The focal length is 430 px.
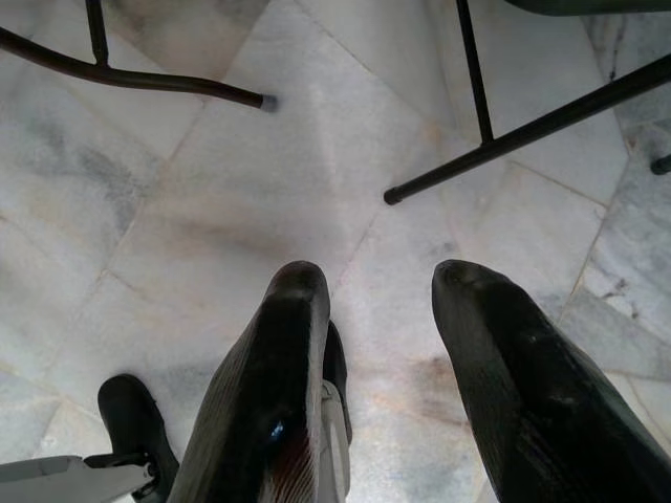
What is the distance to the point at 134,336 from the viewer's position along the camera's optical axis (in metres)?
0.631

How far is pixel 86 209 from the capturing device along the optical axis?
65.7 centimetres

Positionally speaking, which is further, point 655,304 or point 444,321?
point 655,304

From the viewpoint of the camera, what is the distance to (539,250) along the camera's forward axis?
2.159 feet

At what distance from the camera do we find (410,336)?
63.4cm

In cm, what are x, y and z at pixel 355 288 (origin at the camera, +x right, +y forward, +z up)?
(2.9, 64.2, -6.6)

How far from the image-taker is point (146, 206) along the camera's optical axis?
65.7 cm

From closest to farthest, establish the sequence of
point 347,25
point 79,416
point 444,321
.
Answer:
point 444,321
point 79,416
point 347,25

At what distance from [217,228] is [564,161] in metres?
0.566

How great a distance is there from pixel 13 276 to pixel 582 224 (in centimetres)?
90.0

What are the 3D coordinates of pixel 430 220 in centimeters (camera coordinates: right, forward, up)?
(14.6, 65.7, 3.9)

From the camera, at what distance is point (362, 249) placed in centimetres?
65.0

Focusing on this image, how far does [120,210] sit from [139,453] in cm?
35.8

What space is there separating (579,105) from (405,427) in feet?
1.569

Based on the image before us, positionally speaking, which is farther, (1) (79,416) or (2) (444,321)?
(1) (79,416)

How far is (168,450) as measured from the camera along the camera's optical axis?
0.596m

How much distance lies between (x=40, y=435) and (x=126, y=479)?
8.68 inches

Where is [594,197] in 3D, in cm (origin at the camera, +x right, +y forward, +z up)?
(41.5, 67.0, 7.7)

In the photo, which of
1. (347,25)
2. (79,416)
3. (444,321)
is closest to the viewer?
(444,321)

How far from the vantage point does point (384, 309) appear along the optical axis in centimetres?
63.9

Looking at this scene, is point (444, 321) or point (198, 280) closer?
point (444, 321)

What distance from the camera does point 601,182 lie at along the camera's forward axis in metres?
0.673
